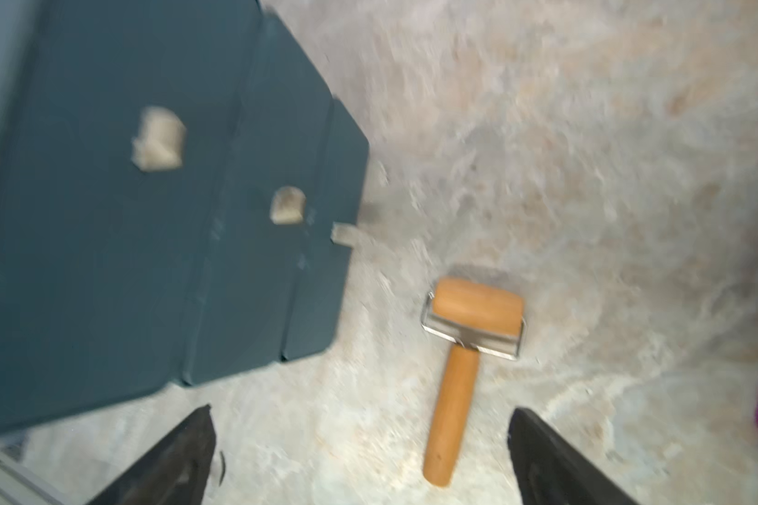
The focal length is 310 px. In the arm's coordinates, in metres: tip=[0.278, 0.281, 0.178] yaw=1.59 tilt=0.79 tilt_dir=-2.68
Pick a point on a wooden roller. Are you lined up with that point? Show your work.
Wooden roller: pixel (484, 308)
Where the gripper would land if lowered vertically: (451, 369)
Offset right in the picture: about 0.027 m
Offset up in the picture: about 0.041 m
Picture right, in the arm's axes = (cos(yaw), sin(yaw)) = (cos(1.59), sin(1.59)) = (-0.019, 1.000)
Picture up, in the arm's axes = (-sin(yaw), cos(yaw)) = (-1.000, -0.019)
Move = offset right * picture right + offset up * picture up = 0.027 * (-0.019, 1.000) + 0.041 * (-1.000, -0.019) = (-0.042, 0.026) m
Goal = tip + move = (0.278, 0.281) + (-0.042, 0.026) = (0.236, 0.307) m
Distance to move = sqrt((-0.042)^2 + 0.026^2) = 0.049 m
Lined up (within 0.02 m)? 0.049 >= 0.02, so no
